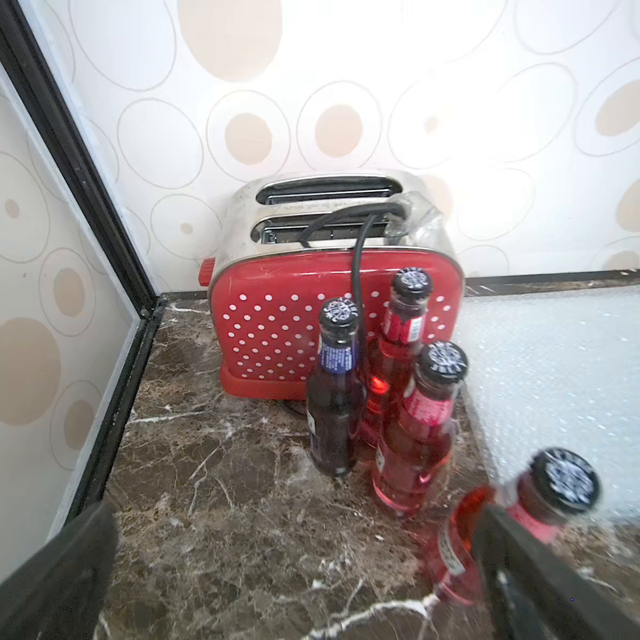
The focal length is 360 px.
**Which of the dark cap at x=564, y=476 or the bottle at x=418, y=434 could the wrist camera touch with a shorter straight move?**
The dark cap.

**A person faces the camera. To push the bottle at x=418, y=434 toward the dark cap at x=564, y=476, which way should they slide it, their right or left?**
Left.

**The bottle at x=418, y=434 would end up on which side, left or right, if the picture were turned through 180°?**
Left.

